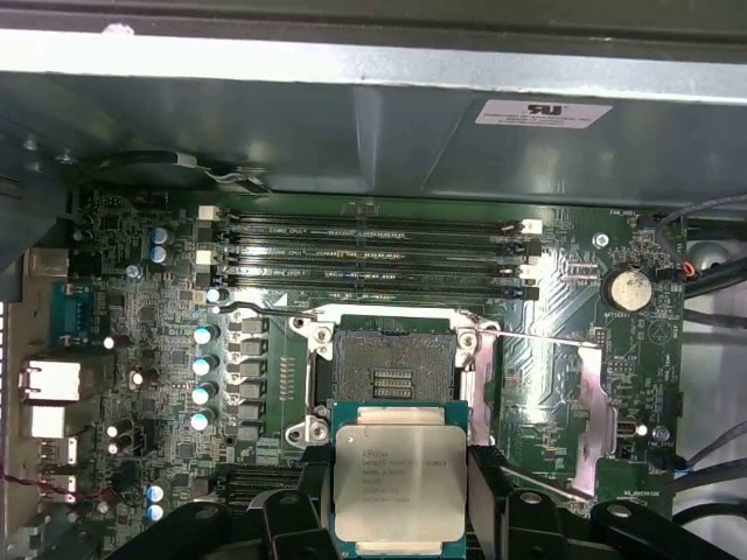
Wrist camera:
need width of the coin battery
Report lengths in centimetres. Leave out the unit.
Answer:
2.4
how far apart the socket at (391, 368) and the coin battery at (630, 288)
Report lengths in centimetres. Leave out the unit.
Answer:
12.3
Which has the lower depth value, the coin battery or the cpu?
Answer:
cpu
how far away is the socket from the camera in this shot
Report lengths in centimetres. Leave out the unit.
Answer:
22.5
